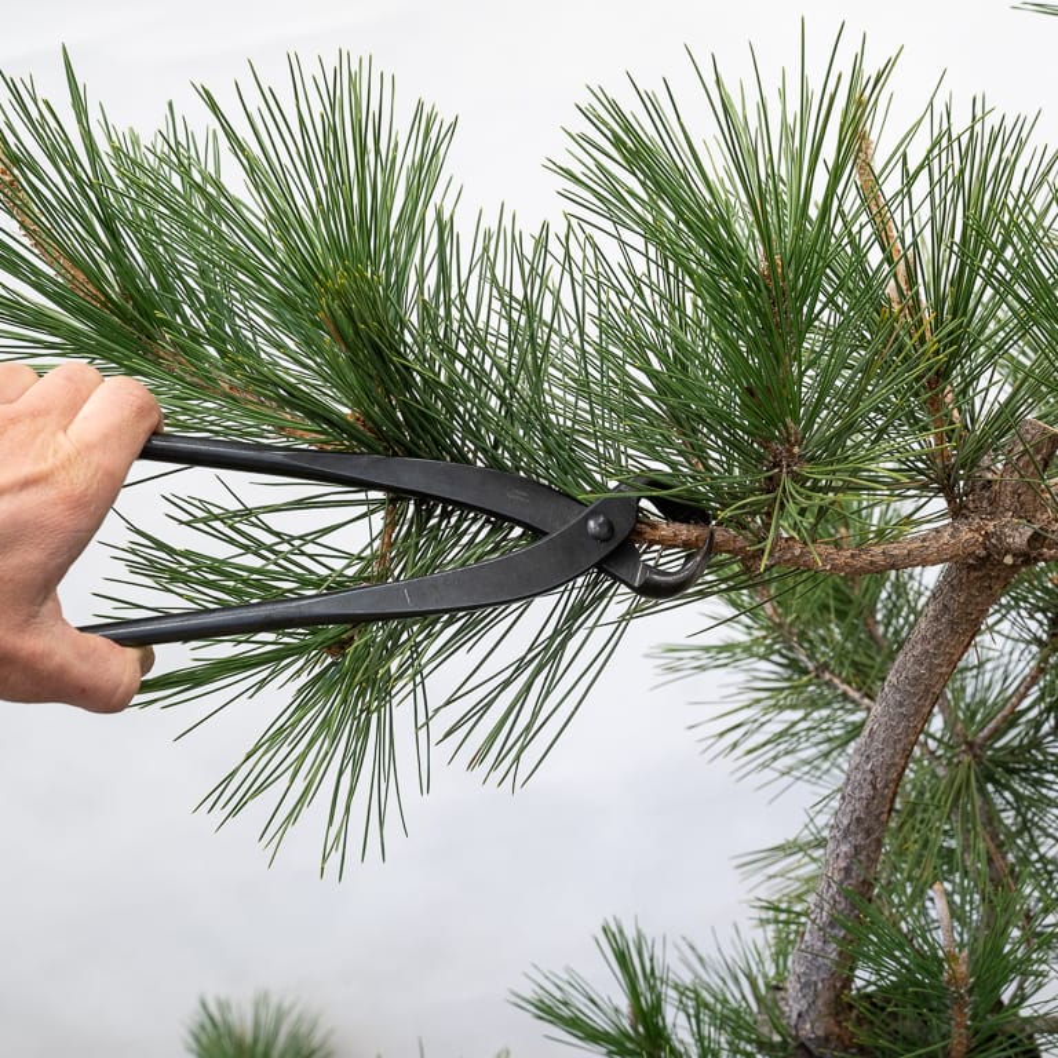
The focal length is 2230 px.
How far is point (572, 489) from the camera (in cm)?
65.5
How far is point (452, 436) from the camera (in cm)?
67.9
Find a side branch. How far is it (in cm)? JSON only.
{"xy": [834, 555], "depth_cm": 68.7}
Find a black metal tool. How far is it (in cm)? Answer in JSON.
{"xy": [445, 588], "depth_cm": 64.8}
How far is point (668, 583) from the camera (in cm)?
66.7
